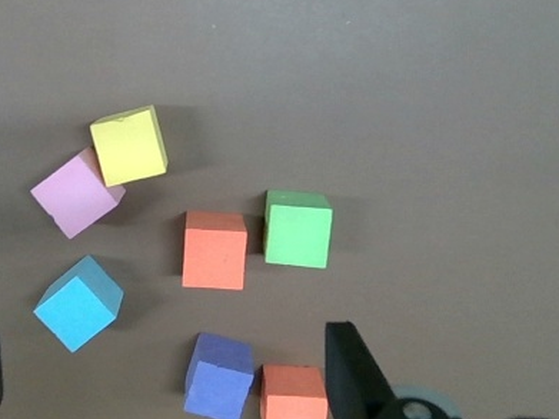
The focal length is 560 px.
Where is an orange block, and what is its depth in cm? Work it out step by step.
Location: (215, 235)
Edge pixels: (213, 288), (217, 214)
Apparent size = sqrt((217 - 213)**2 + (288 - 214)**2) = 74 px
Physical size ~ 7.4 cm
Distance = focal length * physical size / apparent size = 560 * 7.4 / 74 = 56.0 cm
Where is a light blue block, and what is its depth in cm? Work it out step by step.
Location: (80, 305)
Edge pixels: (52, 331), (109, 277)
Apparent size = sqrt((109 - 52)**2 + (331 - 277)**2) = 79 px
Physical size ~ 7.7 cm
Distance = focal length * physical size / apparent size = 560 * 7.7 / 79 = 54.6 cm
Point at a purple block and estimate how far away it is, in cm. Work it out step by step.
Location: (75, 195)
Edge pixels: (60, 167), (98, 218)
Apparent size = sqrt((98 - 60)**2 + (218 - 167)**2) = 64 px
Physical size ~ 6.0 cm
Distance = focal length * physical size / apparent size = 560 * 6.0 / 64 = 52.5 cm
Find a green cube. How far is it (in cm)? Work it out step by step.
Location: (298, 230)
Edge pixels: (267, 226), (331, 231)
Apparent size = sqrt((331 - 267)**2 + (231 - 226)**2) = 64 px
Physical size ~ 6.2 cm
Distance = focal length * physical size / apparent size = 560 * 6.2 / 64 = 54.2 cm
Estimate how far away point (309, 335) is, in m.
0.612
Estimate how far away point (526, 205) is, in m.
0.589
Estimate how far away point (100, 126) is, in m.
0.521
